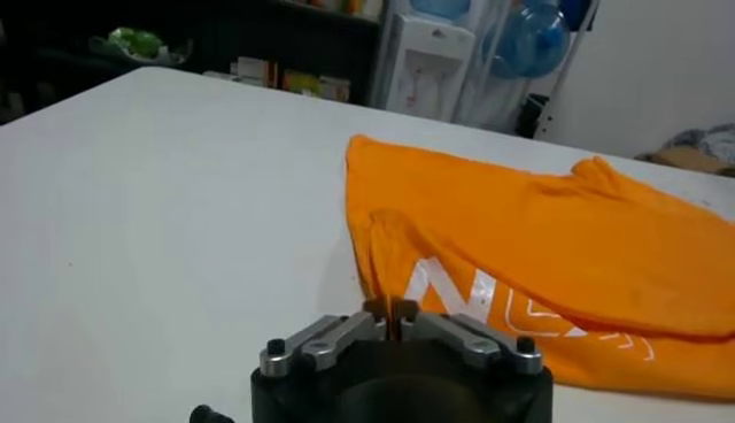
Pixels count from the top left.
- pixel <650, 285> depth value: 12.9 in
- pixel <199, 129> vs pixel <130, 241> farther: Pixel <199, 129>
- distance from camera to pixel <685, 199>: 21.2 in
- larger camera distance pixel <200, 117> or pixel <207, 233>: Pixel <200, 117>
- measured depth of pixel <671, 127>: 82.8 in
